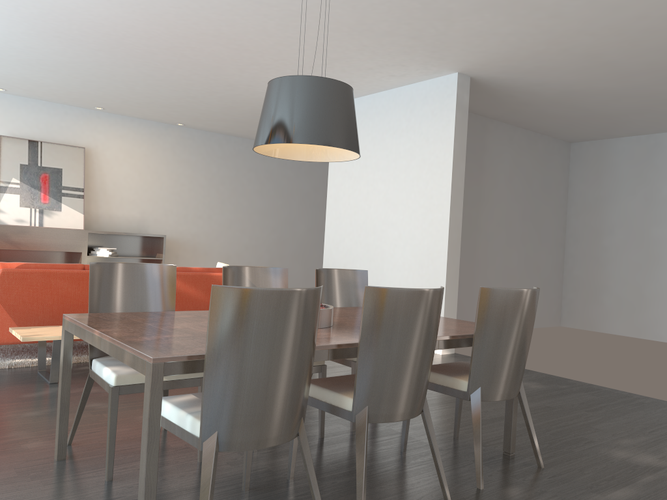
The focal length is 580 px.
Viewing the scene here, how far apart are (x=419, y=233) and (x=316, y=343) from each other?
4510 mm

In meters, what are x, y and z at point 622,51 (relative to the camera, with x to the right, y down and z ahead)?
(2.76, -1.85, 5.52)

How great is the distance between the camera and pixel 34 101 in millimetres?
8960

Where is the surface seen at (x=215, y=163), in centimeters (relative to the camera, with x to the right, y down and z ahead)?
(-223, -155, 1089)

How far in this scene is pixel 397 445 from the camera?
131 inches

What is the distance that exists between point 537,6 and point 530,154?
480 centimetres

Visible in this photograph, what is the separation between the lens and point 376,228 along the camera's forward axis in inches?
289

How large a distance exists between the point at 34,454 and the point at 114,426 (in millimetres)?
594

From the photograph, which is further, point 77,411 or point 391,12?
point 391,12

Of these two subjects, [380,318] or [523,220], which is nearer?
[380,318]

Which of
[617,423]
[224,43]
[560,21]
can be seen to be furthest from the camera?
[224,43]

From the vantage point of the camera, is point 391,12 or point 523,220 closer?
point 391,12

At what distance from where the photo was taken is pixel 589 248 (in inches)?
376

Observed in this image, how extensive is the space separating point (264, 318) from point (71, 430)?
1.70 meters

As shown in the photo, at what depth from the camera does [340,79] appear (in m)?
6.97

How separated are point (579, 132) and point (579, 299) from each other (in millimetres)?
2759

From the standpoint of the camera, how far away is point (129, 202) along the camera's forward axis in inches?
390

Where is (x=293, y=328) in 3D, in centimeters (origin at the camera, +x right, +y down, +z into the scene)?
(-14, 29, 203)

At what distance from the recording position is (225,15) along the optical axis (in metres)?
5.21

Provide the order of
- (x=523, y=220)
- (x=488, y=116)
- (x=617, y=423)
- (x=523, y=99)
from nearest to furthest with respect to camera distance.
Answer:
1. (x=617, y=423)
2. (x=523, y=99)
3. (x=488, y=116)
4. (x=523, y=220)

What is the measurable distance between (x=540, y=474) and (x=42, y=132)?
8.77m

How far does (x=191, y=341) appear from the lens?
229cm

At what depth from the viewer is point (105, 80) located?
7.63 m
